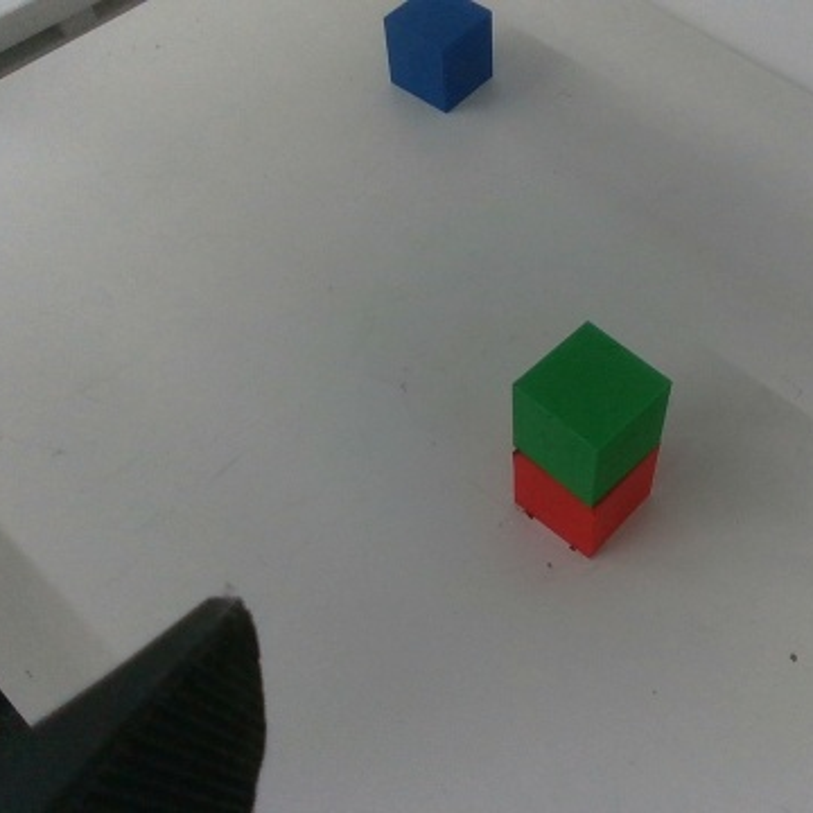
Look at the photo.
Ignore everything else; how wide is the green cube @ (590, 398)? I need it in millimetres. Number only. 66
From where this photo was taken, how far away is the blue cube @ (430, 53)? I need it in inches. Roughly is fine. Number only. 25
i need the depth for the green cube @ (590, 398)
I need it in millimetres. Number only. 426
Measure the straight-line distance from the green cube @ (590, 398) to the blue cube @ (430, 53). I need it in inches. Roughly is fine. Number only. 12
